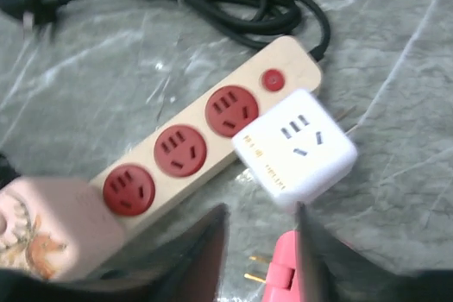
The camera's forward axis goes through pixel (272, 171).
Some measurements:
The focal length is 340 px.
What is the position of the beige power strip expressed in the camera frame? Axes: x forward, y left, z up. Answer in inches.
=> (9.3, -0.3, 2.8)
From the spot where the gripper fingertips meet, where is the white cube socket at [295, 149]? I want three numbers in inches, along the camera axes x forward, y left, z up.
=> (1.8, -0.7, 1.2)
